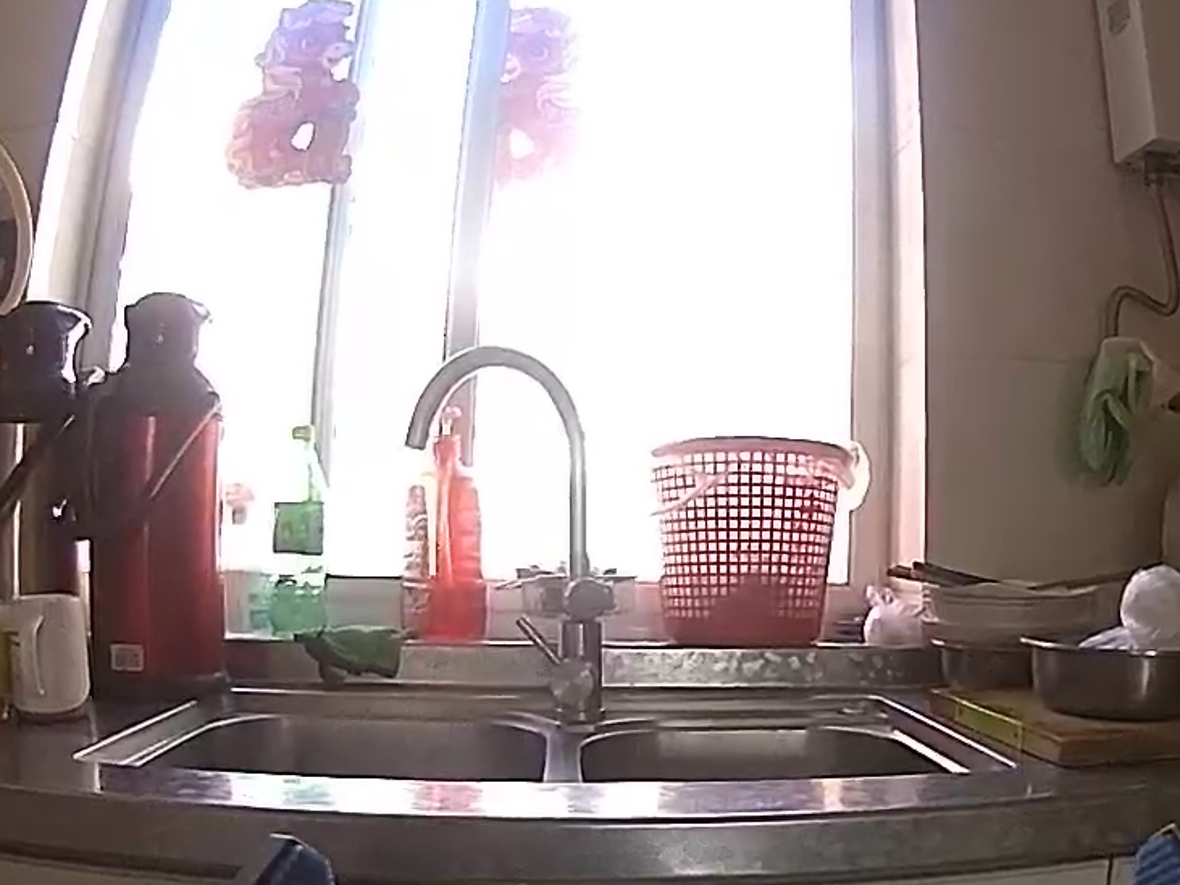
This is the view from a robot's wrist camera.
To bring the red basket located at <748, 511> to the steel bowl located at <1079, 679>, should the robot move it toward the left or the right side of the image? right
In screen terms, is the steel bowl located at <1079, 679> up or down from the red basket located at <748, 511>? down
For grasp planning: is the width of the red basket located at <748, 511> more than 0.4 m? no
